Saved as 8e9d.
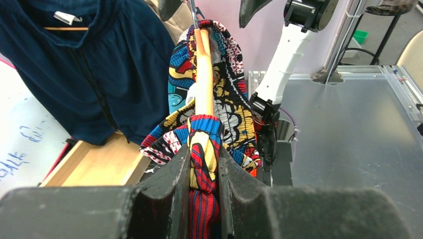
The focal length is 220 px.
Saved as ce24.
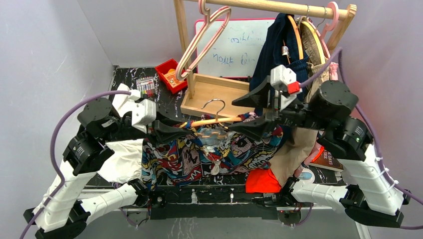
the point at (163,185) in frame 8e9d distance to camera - 8cm
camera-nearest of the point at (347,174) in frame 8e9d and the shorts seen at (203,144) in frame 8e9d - the shorts seen at (203,144) in frame 8e9d
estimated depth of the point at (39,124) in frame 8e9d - 66cm
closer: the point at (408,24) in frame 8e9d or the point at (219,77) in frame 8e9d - the point at (219,77) in frame 8e9d
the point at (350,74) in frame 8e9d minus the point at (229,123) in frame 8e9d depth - 58cm
